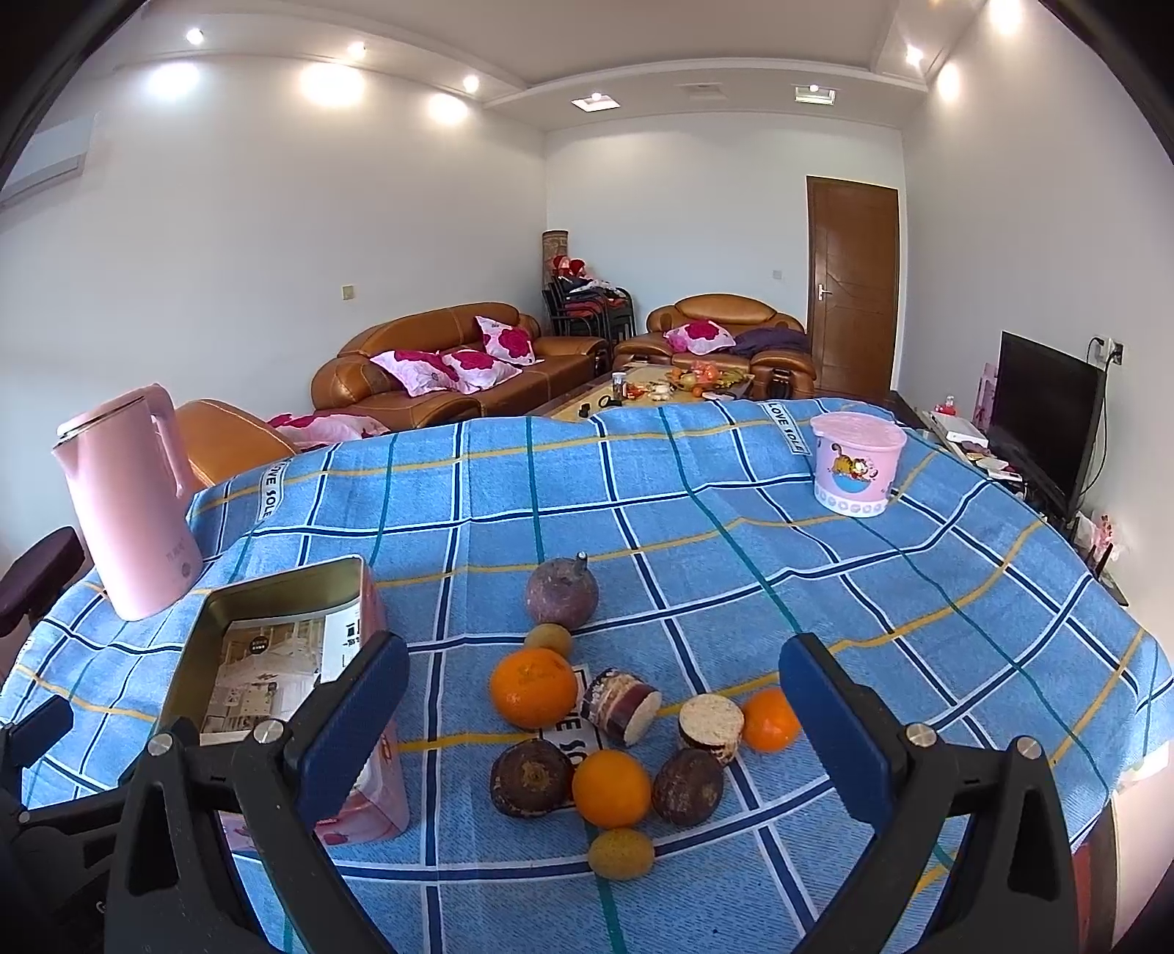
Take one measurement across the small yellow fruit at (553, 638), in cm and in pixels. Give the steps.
True span ≈ 2.7 cm
Edges: (530, 632), (572, 644)
Apparent span = √((572 − 530)² + (644 − 632)²) = 44 px
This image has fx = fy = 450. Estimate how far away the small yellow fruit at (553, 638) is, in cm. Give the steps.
Depth = focal length × true span / apparent span = 450 × 2.7 / 44 = 27.6 cm
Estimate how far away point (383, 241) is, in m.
2.381
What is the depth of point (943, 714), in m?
0.191
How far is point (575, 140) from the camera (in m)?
3.479
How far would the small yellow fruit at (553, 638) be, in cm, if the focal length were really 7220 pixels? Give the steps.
Depth = focal length × true span / apparent span = 7220 × 2.7 / 44 = 443.0 cm
